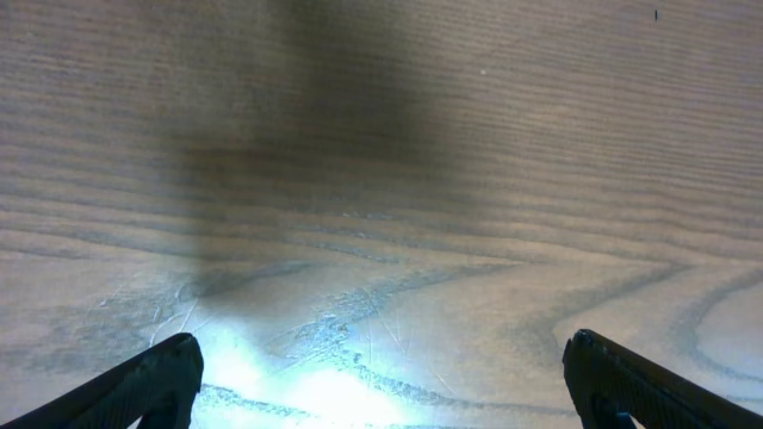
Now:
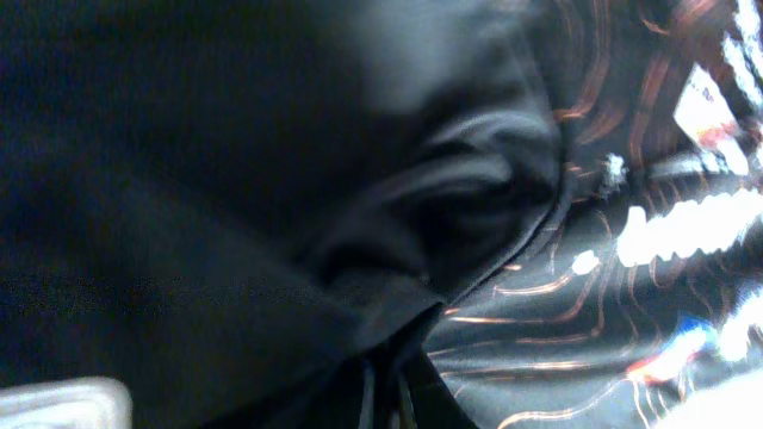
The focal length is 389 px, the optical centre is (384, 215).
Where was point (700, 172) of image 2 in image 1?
out of view
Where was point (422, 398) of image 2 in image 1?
on the gripper
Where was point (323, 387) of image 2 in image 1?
on the gripper
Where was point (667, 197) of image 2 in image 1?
out of view
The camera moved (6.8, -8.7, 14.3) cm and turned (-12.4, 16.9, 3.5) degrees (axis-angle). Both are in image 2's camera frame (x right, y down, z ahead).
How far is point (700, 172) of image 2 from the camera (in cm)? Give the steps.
Match in image 1: out of view, so can't triangulate
Estimated depth ~ 16.9 cm
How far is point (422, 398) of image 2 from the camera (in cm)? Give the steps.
Match in image 1: it moves with the camera, so can't triangulate
Estimated depth ~ 6.3 cm
